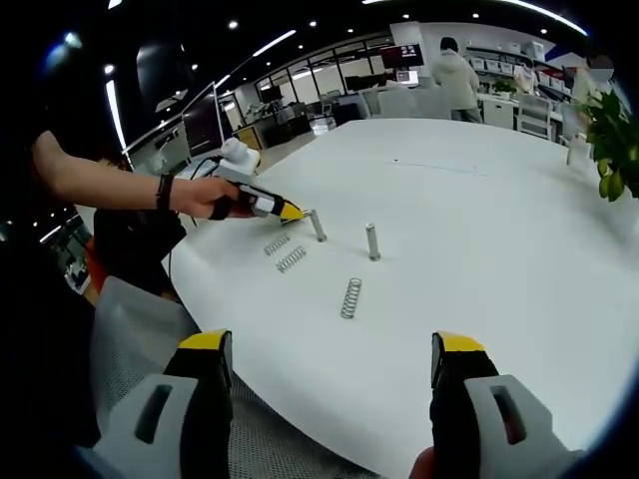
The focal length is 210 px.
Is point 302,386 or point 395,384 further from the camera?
point 302,386

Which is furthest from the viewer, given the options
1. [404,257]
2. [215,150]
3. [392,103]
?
[392,103]

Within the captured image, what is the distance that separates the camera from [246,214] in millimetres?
379

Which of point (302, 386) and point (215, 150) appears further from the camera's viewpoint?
point (215, 150)

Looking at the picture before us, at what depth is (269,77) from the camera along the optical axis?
4538 mm

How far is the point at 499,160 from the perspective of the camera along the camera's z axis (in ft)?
1.37

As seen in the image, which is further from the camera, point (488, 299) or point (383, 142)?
point (383, 142)

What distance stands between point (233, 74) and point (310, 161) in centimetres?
623.7

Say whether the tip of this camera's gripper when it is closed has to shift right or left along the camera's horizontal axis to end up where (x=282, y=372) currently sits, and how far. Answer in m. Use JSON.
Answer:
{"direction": "left", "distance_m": 0.057}

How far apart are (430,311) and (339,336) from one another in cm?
11.0

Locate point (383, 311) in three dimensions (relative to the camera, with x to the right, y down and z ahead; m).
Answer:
(0.066, 0.080, 0.235)

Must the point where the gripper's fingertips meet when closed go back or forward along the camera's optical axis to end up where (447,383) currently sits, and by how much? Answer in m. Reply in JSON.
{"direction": "back", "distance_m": 0.063}

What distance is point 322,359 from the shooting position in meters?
0.21

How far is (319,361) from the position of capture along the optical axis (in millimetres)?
209

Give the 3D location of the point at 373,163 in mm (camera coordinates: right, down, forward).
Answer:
(128, -226, 551)

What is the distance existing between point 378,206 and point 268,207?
0.675 ft

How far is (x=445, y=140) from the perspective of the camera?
58.7 centimetres

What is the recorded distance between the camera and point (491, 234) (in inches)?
10.37

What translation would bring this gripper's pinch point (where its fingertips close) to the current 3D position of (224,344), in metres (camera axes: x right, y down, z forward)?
(-0.056, -0.011, -0.038)

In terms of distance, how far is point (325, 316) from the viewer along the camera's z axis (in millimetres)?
252

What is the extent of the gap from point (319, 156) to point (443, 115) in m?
0.94

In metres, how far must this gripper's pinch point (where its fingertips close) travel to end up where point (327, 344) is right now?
0.11

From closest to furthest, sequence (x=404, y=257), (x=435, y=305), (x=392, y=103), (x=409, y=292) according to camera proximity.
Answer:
(x=435, y=305)
(x=409, y=292)
(x=404, y=257)
(x=392, y=103)

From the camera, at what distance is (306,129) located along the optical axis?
4802mm

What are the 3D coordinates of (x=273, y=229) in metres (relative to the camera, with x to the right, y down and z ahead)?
(-0.115, -0.032, 0.434)

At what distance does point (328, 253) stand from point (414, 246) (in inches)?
5.23

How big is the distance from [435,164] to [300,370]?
1.755ft
